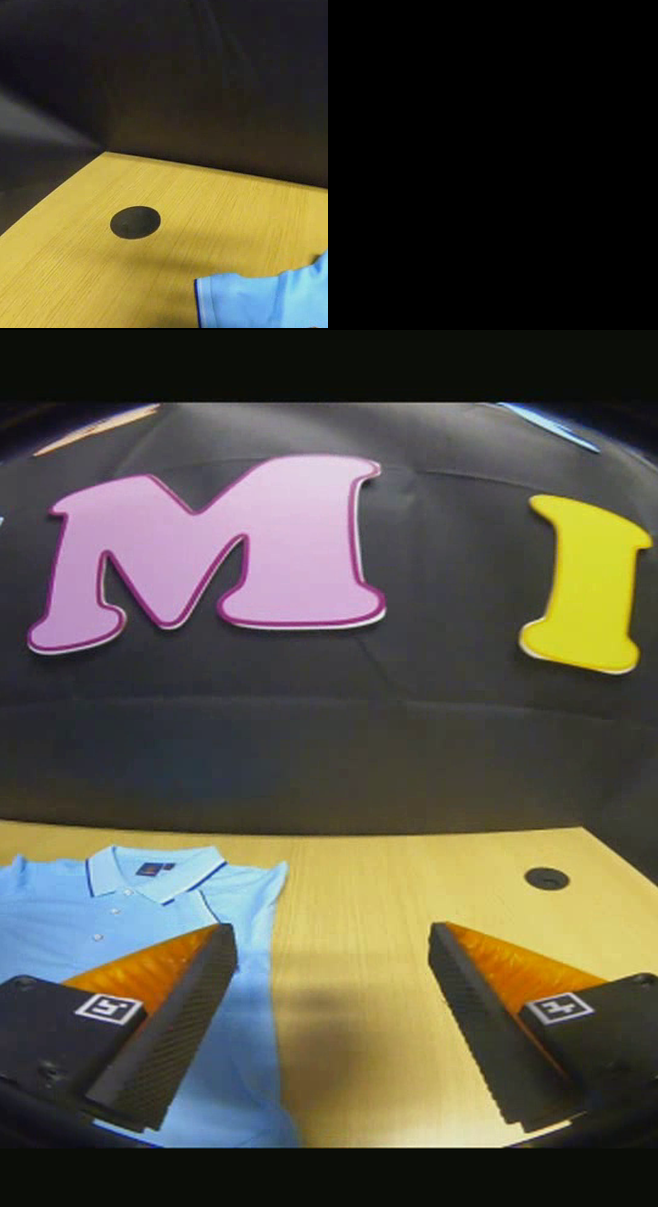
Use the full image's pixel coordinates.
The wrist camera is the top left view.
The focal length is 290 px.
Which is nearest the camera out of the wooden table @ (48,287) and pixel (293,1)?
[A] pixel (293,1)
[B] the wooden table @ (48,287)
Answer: A
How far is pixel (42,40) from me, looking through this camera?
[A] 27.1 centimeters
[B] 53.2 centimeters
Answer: A
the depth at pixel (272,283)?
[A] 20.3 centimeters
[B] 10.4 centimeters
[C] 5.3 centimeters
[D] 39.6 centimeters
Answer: A
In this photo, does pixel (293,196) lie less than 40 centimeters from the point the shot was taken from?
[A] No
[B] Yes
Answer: B
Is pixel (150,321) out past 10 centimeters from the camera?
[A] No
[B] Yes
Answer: B
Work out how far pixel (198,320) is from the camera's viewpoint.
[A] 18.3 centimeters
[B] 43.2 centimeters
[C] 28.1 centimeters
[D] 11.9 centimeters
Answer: A
